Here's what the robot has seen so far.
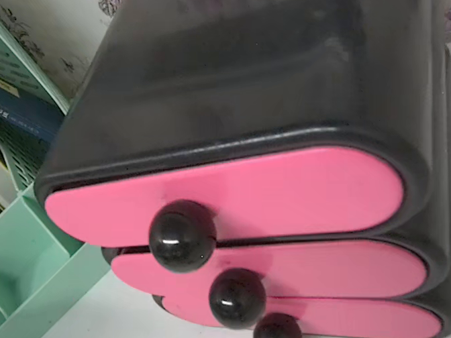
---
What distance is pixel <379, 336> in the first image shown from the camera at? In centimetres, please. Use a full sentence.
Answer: From the lens, pixel <379, 336> in the first image shown is about 27.5 centimetres away.
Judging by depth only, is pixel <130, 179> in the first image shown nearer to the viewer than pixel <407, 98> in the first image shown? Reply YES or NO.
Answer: NO
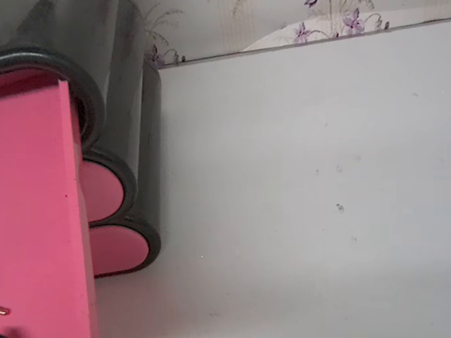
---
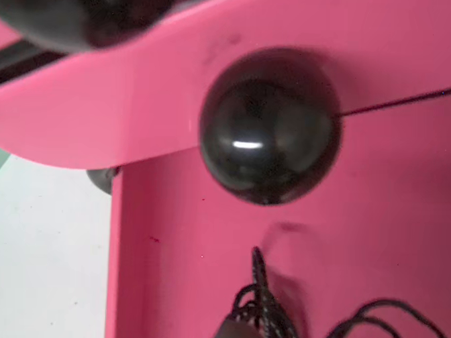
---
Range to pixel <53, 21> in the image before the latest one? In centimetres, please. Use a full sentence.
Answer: Pixel <53, 21> in the image before the latest one sits 24.0 centimetres from the camera.
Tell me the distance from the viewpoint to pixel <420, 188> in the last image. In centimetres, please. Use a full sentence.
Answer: The depth at pixel <420, 188> in the last image is 16.2 centimetres.
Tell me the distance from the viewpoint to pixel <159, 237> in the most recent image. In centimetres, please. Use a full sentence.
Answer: The estimated depth of pixel <159, 237> in the most recent image from the camera is 18.9 centimetres.
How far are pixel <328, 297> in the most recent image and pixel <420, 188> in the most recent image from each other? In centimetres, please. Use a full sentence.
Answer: distance from pixel <328, 297> in the most recent image to pixel <420, 188> in the most recent image is roughly 4.7 centimetres
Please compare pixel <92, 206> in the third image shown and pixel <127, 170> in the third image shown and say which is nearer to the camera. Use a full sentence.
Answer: Of the two, pixel <92, 206> in the third image shown and pixel <127, 170> in the third image shown, the one nearest the camera is pixel <127, 170> in the third image shown.
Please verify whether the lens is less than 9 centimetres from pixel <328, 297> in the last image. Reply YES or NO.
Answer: NO
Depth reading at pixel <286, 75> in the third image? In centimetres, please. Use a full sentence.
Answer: The distance from the camera to pixel <286, 75> in the third image comes out to 9.2 centimetres.
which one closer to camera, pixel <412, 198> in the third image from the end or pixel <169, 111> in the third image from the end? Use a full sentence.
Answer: Comparing pixel <412, 198> in the third image from the end and pixel <169, 111> in the third image from the end, the smaller distance from the camera belongs to pixel <412, 198> in the third image from the end.
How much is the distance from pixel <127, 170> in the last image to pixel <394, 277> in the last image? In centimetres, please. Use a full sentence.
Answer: The estimated distance from pixel <394, 277> in the last image to pixel <127, 170> in the last image is 10.5 centimetres.
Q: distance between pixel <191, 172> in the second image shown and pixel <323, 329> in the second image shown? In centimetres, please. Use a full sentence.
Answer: Measured in 3D, the distance from pixel <191, 172> in the second image shown to pixel <323, 329> in the second image shown is 17.7 centimetres.
